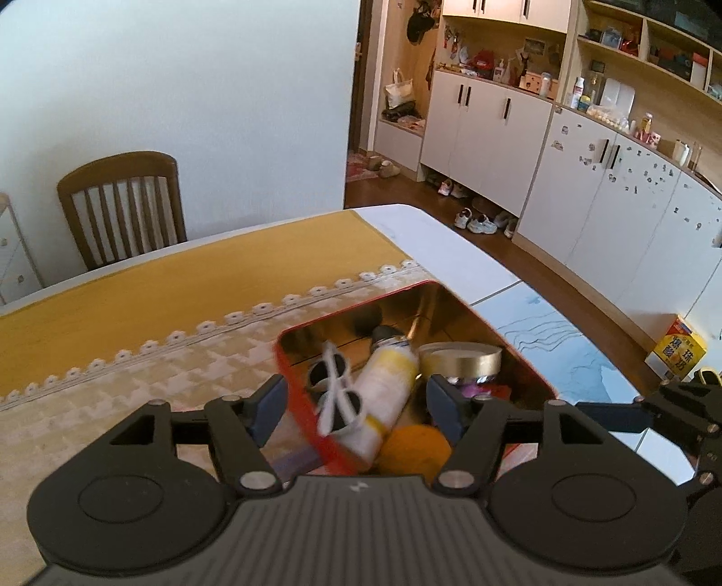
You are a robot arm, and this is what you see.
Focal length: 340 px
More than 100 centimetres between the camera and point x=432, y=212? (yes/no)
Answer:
Yes.
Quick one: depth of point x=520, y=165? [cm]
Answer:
181.5 centimetres.
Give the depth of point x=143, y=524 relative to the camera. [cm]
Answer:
4.1 centimetres.
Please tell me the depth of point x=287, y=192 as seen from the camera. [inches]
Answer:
49.4 inches.
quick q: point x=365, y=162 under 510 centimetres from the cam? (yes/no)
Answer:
Yes.
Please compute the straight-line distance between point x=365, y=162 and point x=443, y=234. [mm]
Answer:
2572 millimetres.
